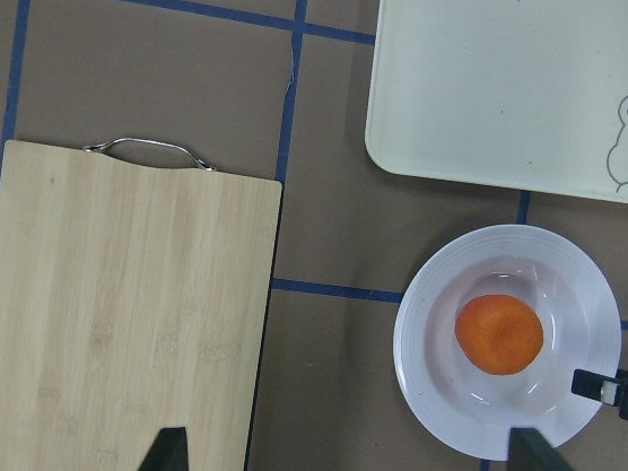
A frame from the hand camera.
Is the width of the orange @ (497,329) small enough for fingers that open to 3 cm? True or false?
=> False.
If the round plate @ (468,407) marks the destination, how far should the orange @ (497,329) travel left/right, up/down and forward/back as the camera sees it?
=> 1.1 cm left, 8.1 cm down and 4.6 cm forward.
